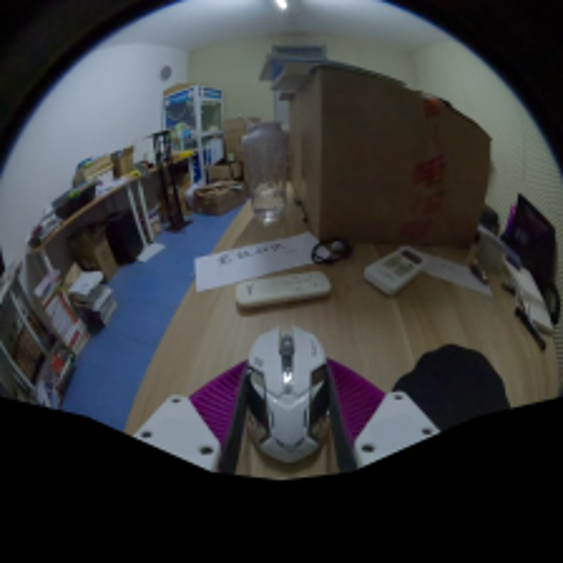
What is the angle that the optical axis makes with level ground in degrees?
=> 39
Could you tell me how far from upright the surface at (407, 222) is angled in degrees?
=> 1
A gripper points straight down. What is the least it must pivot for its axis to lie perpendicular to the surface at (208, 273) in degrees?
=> 1
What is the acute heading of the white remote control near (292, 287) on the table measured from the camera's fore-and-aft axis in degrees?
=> 82
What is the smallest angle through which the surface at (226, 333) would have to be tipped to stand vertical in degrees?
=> 90
